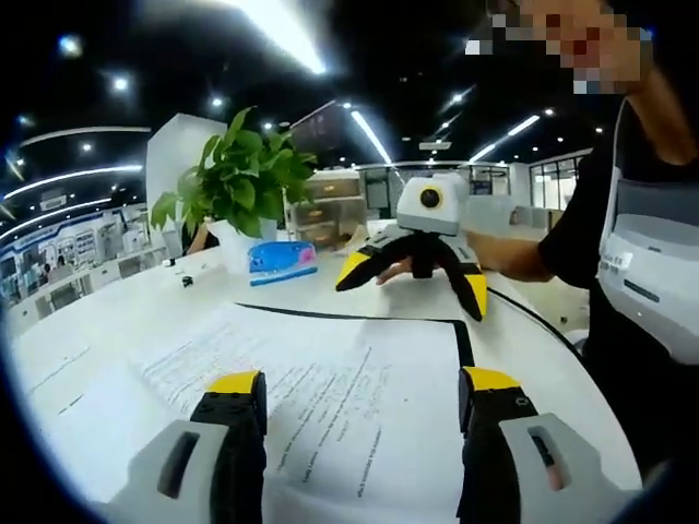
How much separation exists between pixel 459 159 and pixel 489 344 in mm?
6251

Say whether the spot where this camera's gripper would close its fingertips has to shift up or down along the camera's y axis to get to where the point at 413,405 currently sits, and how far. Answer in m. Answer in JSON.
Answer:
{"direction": "down", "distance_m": 0.034}

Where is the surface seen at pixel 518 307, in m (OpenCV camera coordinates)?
(0.192, 0.049, 0.232)

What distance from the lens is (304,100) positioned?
3.06 meters

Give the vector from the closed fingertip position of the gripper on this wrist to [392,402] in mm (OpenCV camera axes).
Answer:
(23, 34, 2)

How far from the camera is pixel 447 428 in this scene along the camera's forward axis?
0.10 m

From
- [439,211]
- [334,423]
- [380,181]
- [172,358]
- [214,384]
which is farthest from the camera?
[380,181]

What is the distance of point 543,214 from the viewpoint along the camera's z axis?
4.42 m

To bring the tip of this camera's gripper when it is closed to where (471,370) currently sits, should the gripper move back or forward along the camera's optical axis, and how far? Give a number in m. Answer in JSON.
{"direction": "back", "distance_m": 0.029}

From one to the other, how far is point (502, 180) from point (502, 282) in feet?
20.99

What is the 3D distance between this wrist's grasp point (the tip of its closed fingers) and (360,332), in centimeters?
9.4

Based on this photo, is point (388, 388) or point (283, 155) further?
point (283, 155)

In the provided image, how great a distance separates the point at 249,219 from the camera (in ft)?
1.29

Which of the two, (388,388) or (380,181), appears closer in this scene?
(388,388)

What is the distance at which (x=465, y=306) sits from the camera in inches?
7.48

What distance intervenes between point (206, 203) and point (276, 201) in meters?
0.14

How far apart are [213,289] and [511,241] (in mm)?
568

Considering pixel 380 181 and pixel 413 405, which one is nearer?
pixel 413 405

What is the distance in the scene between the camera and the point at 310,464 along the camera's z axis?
0.272ft

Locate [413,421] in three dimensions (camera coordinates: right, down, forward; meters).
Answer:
(0.030, 0.088, 0.109)

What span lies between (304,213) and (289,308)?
0.43m

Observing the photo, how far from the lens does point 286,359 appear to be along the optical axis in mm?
178

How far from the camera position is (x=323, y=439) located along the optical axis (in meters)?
0.10

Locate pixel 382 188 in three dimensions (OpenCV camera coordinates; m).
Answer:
(0.551, -1.901, 5.413)

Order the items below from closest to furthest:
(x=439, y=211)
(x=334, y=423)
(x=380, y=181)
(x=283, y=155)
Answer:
(x=334, y=423)
(x=439, y=211)
(x=283, y=155)
(x=380, y=181)

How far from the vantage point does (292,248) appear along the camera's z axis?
0.43 meters

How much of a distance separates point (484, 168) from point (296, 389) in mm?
6503
